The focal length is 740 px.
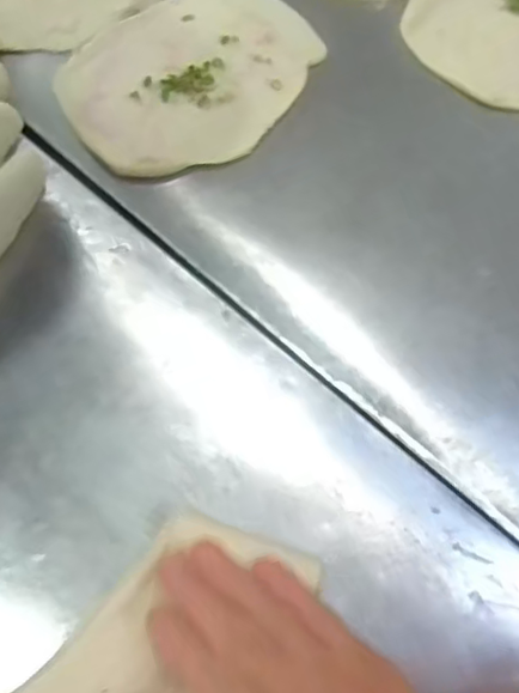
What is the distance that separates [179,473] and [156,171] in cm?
18.5

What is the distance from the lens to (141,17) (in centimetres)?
49.5

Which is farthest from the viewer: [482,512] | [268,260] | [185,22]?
[185,22]

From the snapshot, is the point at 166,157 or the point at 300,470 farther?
the point at 166,157

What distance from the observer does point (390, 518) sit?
405mm

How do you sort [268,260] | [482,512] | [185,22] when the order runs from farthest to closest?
[185,22] → [268,260] → [482,512]

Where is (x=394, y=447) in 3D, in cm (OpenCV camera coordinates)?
(7.4, 5.5, 41.4)

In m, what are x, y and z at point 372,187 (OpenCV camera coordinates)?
(0.073, -0.103, 0.475)

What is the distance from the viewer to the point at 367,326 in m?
0.435

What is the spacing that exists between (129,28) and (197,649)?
387mm

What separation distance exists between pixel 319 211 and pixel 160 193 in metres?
0.100

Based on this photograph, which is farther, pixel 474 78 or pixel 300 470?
pixel 474 78

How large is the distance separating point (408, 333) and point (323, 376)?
0.187 ft

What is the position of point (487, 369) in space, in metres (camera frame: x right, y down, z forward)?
(0.130, 0.012, 0.427)

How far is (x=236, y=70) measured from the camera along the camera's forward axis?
48.2 centimetres

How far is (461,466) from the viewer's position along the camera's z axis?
16.19 inches

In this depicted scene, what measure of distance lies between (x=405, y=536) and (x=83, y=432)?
0.596 feet

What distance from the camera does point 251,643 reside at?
0.333 metres

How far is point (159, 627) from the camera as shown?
0.342 meters

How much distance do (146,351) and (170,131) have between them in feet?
0.475

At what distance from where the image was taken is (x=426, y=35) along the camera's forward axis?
51.6 cm

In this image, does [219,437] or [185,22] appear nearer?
[219,437]

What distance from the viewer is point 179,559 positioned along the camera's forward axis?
35.2 cm
